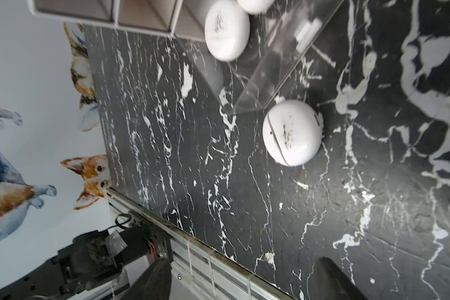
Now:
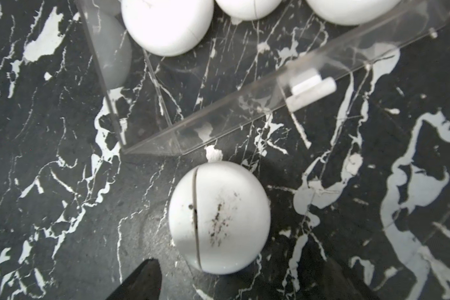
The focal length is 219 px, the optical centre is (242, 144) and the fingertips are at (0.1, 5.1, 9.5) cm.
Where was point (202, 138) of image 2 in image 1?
[270, 94]
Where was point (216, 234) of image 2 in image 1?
[287, 142]
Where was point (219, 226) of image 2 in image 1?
[287, 136]
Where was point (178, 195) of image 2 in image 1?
[264, 129]
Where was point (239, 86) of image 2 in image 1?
[279, 50]
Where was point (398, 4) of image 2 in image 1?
out of view
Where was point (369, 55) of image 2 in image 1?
out of view
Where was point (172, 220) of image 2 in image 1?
[266, 145]
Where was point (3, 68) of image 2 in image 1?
[177, 106]
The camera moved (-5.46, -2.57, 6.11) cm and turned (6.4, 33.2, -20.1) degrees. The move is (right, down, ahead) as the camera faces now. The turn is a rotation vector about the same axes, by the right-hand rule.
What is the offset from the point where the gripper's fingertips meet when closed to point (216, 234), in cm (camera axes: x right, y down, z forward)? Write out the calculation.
In image 1: (287, 142)
Lens distortion: small, but non-square pixels can throw off triangulation
Depth by eye ≈ 9.8 cm
Right of the camera ≈ -1.2 cm
Down from the camera ≈ 3.8 cm
From the fingertips = (right, down, depth) − fingertips = (-1.2, 3.8, 9.8) − (0.1, 5.1, 9.5) = (-1.3, -1.3, 0.3) cm
If I closed now, would that point be between the fingertips? maybe
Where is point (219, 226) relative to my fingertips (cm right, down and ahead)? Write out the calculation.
In image 1: (287, 136)
Lens distortion: small, but non-square pixels can throw off triangulation
Depth by eye ≈ 9.8 cm
Right of the camera ≈ -1.0 cm
Down from the camera ≈ 3.4 cm
From the fingertips = (right, down, depth) − fingertips = (-1.0, 3.4, 9.8) − (0.1, 5.1, 9.5) = (-1.1, -1.7, 0.3) cm
If I closed now, would that point be between the fingertips? maybe
